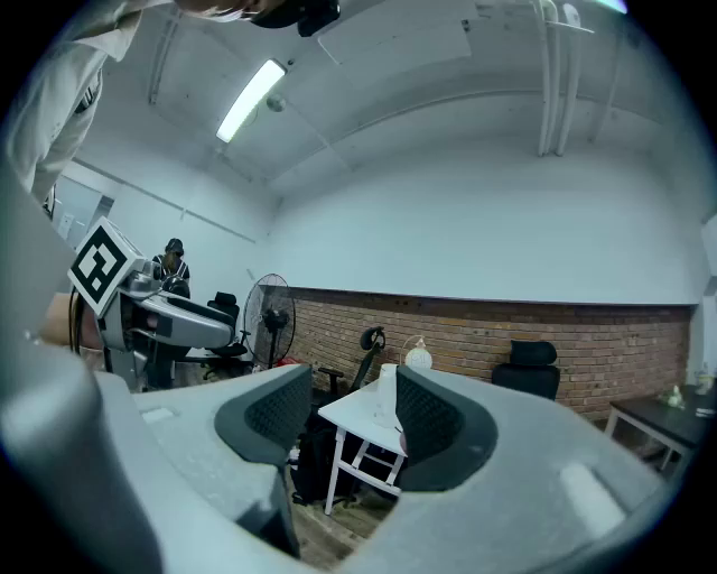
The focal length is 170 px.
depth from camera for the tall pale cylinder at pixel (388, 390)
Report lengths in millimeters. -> 599 mm
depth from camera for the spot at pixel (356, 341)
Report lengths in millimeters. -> 1565 mm
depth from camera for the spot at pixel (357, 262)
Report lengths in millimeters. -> 1619 mm
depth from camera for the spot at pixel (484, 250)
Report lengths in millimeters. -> 1042 mm
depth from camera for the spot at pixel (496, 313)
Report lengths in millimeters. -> 1009 mm
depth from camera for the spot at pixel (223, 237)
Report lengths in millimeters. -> 2217 mm
